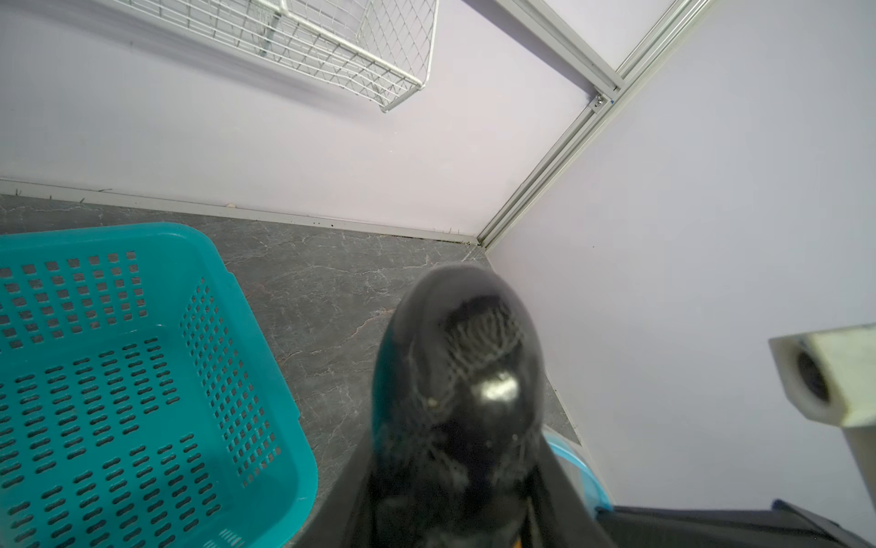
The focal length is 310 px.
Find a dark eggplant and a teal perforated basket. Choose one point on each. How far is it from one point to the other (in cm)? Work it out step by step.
Dark eggplant: at (464, 379), depth ≈ 5.8 cm
Teal perforated basket: at (119, 379), depth ≈ 27.9 cm
Offset in the image plane ≈ 30.8 cm
Depth offset = 27.9 − 5.8 = 22.1 cm
Straight-line distance = √(offset in the image plane² + depth offset²) = √(30.8² + 22.1²) = 37.9 cm
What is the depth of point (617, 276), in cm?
56.8
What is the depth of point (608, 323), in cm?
57.5
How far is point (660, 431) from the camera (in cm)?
50.7
